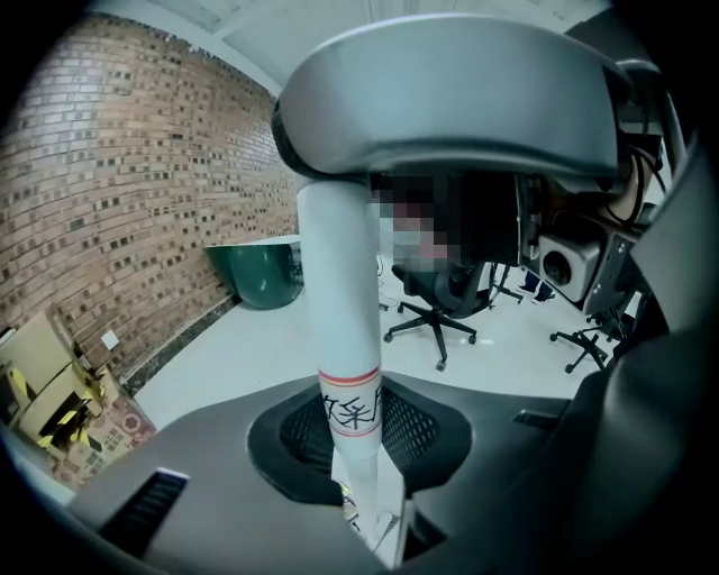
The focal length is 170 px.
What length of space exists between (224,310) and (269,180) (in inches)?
64.53

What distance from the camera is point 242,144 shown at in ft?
4.21

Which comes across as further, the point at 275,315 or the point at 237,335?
the point at 275,315

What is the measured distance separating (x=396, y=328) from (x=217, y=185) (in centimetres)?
191.5

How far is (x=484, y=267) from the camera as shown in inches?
28.40

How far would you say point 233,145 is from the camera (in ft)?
3.88

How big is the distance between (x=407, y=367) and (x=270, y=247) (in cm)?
121.8

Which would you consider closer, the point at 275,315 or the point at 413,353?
the point at 413,353

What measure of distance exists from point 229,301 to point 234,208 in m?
0.92

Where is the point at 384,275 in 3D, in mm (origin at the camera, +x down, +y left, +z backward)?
(-57, -407, -2225)

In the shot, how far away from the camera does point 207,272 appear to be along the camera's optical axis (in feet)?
3.91

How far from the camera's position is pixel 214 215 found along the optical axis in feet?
3.90

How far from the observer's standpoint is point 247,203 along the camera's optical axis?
1573 millimetres

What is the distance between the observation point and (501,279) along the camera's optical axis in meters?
1.60

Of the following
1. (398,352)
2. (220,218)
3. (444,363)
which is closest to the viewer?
(444,363)

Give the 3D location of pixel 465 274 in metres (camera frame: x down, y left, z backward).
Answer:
(-0.027, -0.561, -0.764)

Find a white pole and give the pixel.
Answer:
(342, 326)

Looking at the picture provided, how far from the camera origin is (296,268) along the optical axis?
1517 mm
